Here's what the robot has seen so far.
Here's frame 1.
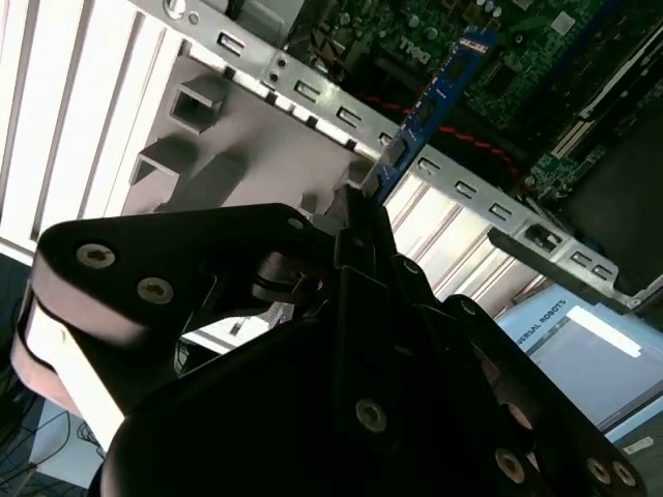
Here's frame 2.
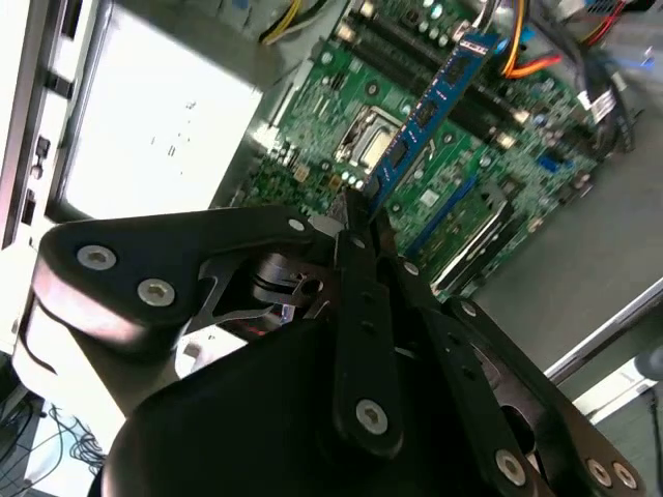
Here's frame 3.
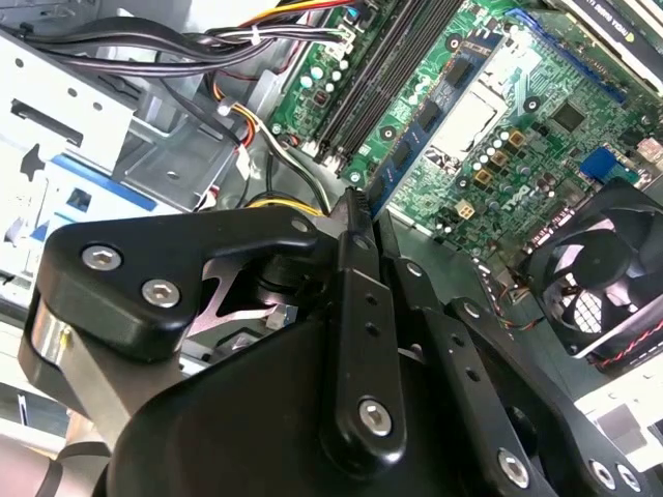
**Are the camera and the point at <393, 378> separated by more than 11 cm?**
no

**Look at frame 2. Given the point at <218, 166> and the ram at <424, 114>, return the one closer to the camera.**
the ram at <424, 114>

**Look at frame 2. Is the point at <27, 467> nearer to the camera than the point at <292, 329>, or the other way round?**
the point at <292, 329>

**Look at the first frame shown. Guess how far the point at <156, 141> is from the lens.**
36 cm

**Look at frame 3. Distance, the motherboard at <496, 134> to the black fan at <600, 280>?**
13 cm

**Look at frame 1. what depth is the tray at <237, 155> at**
37 cm

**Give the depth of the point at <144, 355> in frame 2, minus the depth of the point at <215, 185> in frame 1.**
-26 cm

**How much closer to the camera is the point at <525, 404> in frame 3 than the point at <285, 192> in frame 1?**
28 cm

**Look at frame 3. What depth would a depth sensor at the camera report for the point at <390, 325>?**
9 cm

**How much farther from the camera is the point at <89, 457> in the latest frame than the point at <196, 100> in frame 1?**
6 cm

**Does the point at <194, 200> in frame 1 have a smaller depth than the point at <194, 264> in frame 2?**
no

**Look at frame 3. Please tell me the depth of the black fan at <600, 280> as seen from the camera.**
25 cm

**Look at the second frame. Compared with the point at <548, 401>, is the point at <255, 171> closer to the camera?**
no

